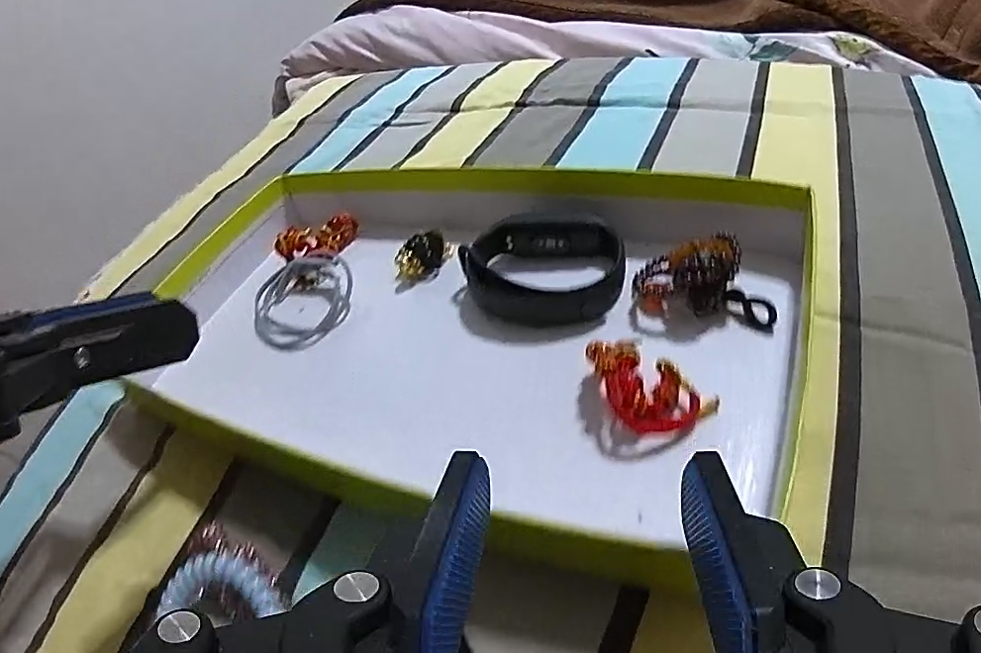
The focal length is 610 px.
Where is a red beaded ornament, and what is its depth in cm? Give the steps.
Pixel: (675, 406)
Opposite edges: (588, 345), (689, 427)
Size in pixels = √((689 − 588)² + (427 − 345)²) = 130 px
True size ≈ 4.0 cm
Distance from the camera = focal length × true size / size in pixels = 610 × 4.0 / 130 = 18.8 cm
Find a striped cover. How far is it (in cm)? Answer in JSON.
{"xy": [972, 441], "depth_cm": 16.0}
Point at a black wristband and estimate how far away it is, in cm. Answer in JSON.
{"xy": [533, 236], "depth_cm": 25.1}
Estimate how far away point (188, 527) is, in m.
0.183
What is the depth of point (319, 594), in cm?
7.2
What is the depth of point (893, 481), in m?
0.158
